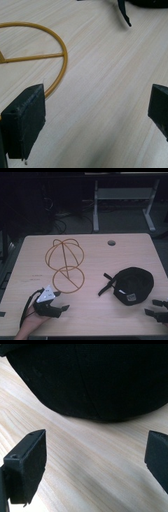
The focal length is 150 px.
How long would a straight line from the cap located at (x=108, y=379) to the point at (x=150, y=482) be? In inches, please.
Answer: 3.1 inches
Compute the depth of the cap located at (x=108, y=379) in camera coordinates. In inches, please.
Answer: 3.7 inches
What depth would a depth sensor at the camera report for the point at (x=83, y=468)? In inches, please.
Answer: 5.1 inches
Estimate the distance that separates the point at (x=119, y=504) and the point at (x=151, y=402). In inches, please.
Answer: 3.1 inches
